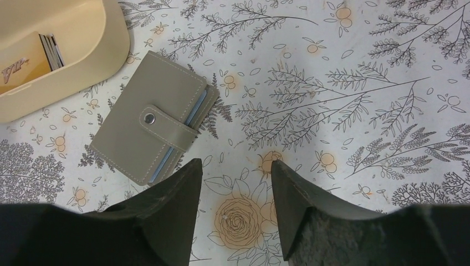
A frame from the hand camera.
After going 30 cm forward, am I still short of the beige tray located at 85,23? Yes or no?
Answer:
no
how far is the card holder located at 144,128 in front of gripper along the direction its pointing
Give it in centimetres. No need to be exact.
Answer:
5 cm
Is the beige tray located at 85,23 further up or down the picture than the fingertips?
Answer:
up
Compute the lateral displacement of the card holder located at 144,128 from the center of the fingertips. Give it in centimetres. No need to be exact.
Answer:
8 cm left
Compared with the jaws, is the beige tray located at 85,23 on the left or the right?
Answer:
left
